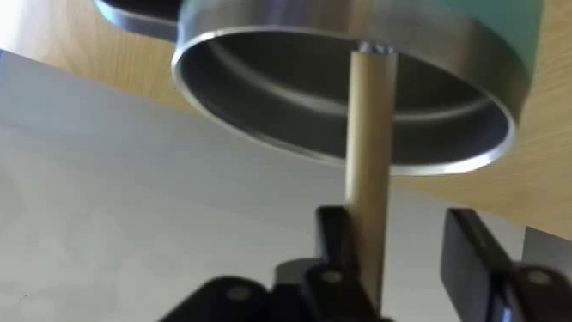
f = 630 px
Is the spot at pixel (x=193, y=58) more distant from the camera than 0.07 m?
yes
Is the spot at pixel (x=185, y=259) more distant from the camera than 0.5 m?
yes
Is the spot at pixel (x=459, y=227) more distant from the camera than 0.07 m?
yes
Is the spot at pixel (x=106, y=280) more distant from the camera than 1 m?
no
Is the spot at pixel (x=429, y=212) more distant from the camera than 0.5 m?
yes
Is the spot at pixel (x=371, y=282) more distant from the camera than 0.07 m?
yes
